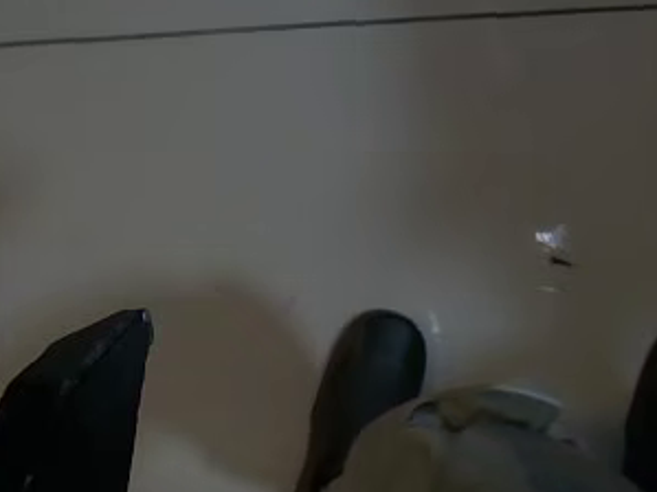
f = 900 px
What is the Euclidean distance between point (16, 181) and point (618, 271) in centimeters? 44.1 cm
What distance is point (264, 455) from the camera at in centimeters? 65.2 cm
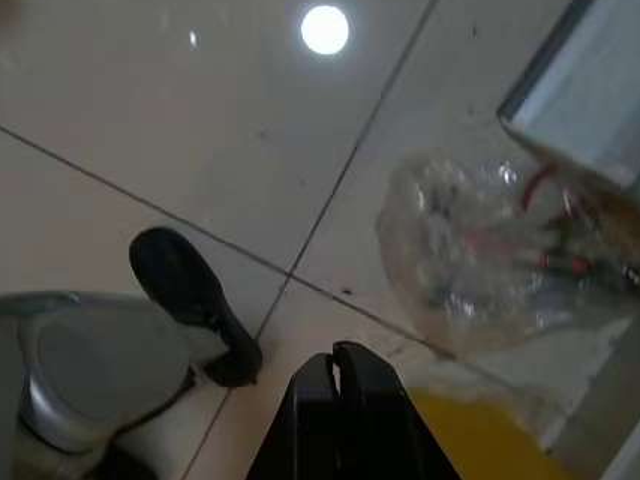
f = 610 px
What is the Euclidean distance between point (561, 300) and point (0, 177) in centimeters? 58.3 cm
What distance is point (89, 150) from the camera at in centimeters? 61.8 cm
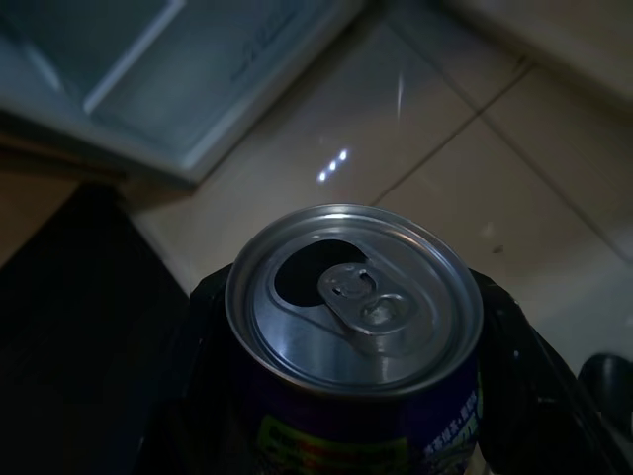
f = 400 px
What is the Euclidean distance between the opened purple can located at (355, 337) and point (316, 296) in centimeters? 1.2 cm
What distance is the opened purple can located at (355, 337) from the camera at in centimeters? 6.9 cm
